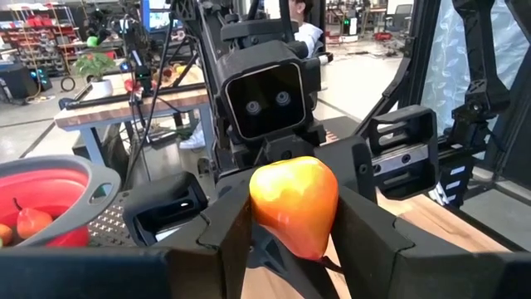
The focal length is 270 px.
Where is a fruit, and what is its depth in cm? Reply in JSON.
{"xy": [294, 188], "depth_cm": 8.7}
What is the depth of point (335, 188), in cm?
9.1
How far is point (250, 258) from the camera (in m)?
0.155
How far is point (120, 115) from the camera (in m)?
1.300
